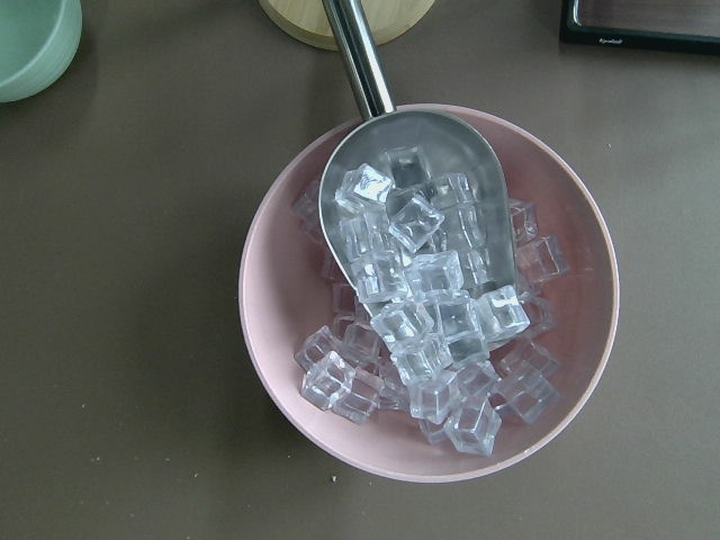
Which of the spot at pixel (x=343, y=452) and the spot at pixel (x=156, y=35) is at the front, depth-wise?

spot at pixel (x=343, y=452)

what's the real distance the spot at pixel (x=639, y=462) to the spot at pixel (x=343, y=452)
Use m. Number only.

0.216

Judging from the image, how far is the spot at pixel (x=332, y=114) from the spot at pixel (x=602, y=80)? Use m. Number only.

0.198

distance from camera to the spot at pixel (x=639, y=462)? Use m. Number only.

0.352

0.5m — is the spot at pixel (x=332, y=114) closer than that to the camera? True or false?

true

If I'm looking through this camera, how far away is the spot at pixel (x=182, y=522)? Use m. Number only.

0.367

